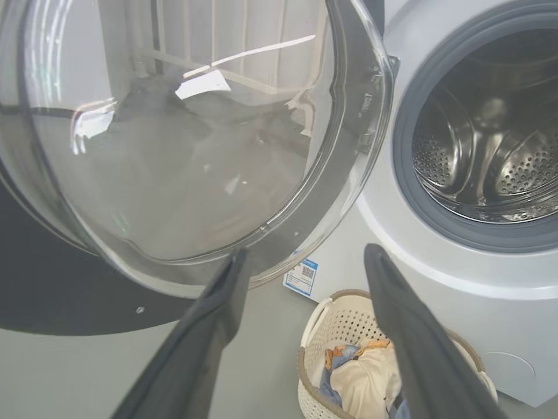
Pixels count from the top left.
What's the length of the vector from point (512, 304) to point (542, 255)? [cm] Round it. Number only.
9

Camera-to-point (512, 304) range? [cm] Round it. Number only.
41

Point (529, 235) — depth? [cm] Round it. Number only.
38

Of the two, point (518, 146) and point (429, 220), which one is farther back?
point (518, 146)

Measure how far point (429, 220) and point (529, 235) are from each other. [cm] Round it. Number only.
14

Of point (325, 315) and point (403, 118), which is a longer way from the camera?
point (325, 315)

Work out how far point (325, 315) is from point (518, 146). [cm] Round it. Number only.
56

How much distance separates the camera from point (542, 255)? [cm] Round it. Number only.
38

